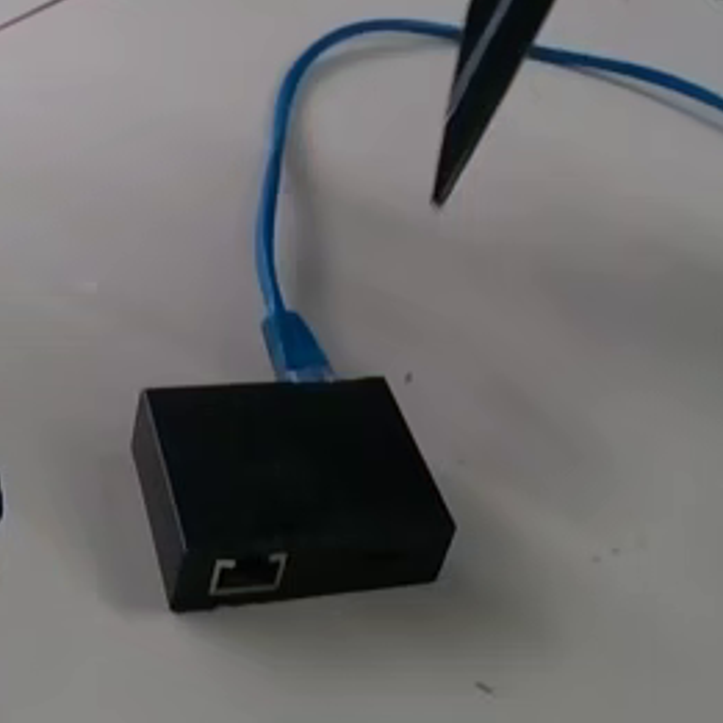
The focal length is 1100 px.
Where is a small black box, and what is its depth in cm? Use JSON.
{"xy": [289, 491], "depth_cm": 19.1}
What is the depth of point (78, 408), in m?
0.219
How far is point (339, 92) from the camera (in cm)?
33.0
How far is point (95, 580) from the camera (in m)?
0.192
